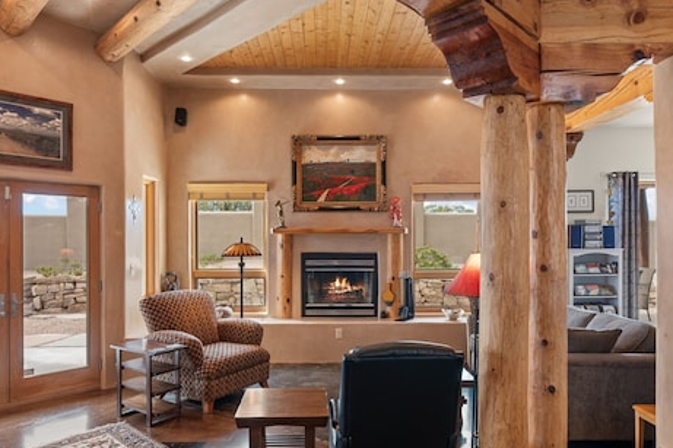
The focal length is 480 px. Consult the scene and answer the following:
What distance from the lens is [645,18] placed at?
2.66 meters

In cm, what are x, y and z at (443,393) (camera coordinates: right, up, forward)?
(54, -85, 235)

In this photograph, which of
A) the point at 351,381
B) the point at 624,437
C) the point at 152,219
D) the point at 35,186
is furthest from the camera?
the point at 152,219

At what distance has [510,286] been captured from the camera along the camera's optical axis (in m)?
2.41

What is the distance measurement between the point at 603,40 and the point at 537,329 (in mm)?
1627

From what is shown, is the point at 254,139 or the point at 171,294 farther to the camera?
the point at 254,139

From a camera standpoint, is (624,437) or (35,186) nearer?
(624,437)

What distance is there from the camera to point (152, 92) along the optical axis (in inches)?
230

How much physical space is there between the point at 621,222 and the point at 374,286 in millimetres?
3639

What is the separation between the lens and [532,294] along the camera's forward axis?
273 cm

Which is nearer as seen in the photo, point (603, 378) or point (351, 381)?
point (351, 381)

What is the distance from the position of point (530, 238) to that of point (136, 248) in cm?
416

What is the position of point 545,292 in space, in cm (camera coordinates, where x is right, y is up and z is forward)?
(118, -39, 267)

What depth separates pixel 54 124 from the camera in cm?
457

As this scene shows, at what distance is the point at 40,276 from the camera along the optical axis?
4.48 meters

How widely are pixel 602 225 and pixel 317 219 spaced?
397 centimetres

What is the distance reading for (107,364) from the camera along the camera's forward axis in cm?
478

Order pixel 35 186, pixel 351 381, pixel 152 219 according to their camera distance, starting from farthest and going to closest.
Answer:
pixel 152 219 > pixel 35 186 > pixel 351 381

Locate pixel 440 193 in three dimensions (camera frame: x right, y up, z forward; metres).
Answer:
(1.34, 0.39, 6.16)

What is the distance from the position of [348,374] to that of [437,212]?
14.2 feet

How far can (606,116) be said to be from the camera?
5.45 meters

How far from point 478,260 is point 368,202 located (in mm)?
3221

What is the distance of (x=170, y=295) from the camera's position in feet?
15.1
